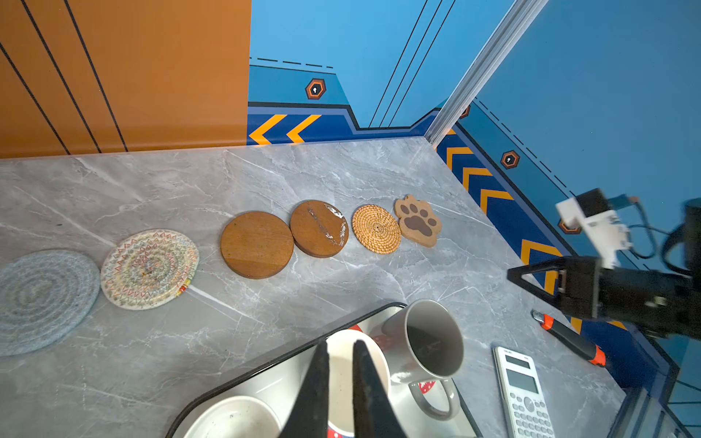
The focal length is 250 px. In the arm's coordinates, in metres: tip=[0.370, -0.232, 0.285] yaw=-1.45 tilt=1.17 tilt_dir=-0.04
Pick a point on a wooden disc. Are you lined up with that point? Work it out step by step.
Wooden disc: at (256, 236)
Going straight down, the gripper lands at: (263, 404)
Gap right in the picture ≈ -0.049 m
Gap up in the picture ≈ 0.202 m
Picture right, in the arm's axes = (cos(yaw), sin(yaw)) = (cos(-1.45), sin(-1.45)) = (0.121, -0.993)
Picture up, in the arm's axes = (-sin(yaw), cos(yaw)) = (0.993, 0.121)
Move = gap right × picture right + gap up × picture up = -0.049 × (0.121, -0.993) + 0.202 × (0.993, 0.121) = (0.195, 0.073) m
New position = tip + move = (0.370, -0.232) + (0.195, 0.073) = (0.565, -0.159) m
Distance to move = √(0.195² + 0.073²) = 0.208 m
Lined up (within 0.02 m)? 0.208 ≥ 0.02, so no
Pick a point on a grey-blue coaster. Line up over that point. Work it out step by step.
Grey-blue coaster: at (62, 286)
Going straight down, the gripper lands at: (263, 404)
Gap right in the picture ≈ -0.246 m
Gap up in the picture ≈ 0.102 m
Picture right, in the arm's axes = (cos(yaw), sin(yaw)) = (cos(-1.45), sin(-1.45)) = (0.121, -0.993)
Picture up, in the arm's axes = (-sin(yaw), cos(yaw)) = (0.993, 0.121)
Move = gap right × picture right + gap up × picture up = -0.246 × (0.121, -0.993) + 0.102 × (0.993, 0.121) = (0.072, 0.257) m
New position = tip + move = (0.370, -0.232) + (0.072, 0.257) = (0.442, 0.025) m
Distance to move = √(0.072² + 0.257²) = 0.267 m
Lined up before the move (within 0.02 m)? 0.267 ≥ 0.02, so no
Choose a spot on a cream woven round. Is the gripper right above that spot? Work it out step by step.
Cream woven round: at (376, 227)
Going straight down, the gripper lands at: (263, 404)
Gap right in the picture ≈ 0.170 m
Gap up in the picture ≈ 0.272 m
Picture right, in the arm's axes = (cos(yaw), sin(yaw)) = (cos(-1.45), sin(-1.45)) = (0.121, -0.993)
Picture up, in the arm's axes = (-sin(yaw), cos(yaw)) = (0.993, 0.121)
Move = gap right × picture right + gap up × picture up = 0.170 × (0.121, -0.993) + 0.272 × (0.993, 0.121) = (0.291, -0.136) m
New position = tip + move = (0.370, -0.232) + (0.291, -0.136) = (0.661, -0.368) m
Distance to move = √(0.291² + (-0.136)²) = 0.321 m
Lined up (within 0.02 m)? 0.321 ≥ 0.02, so no
